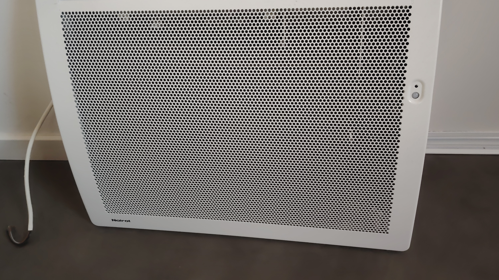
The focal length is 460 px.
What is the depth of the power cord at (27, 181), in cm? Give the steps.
Edge pixels: (51, 100), (16, 244)
Physical size: about 28.0 cm
Size in the image = sqrt((51 - 16)^2 + (244 - 100)^2) = 148 px
Depth = focal length * physical size / size in the image = 460 * 28.0 / 148 = 87.0 cm
